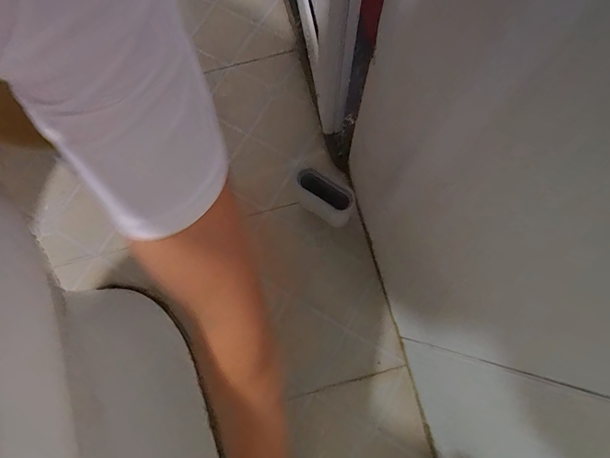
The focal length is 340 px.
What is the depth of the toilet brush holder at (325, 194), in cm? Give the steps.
Endpoints: (296, 178), (351, 214)
True span ≈ 10.4 cm
Apparent span = √((351 − 296)² + (214 − 178)²) = 66 px
Depth = focal length × true span ÷ apparent span = 340 × 10.4 ÷ 66 = 53.6 cm
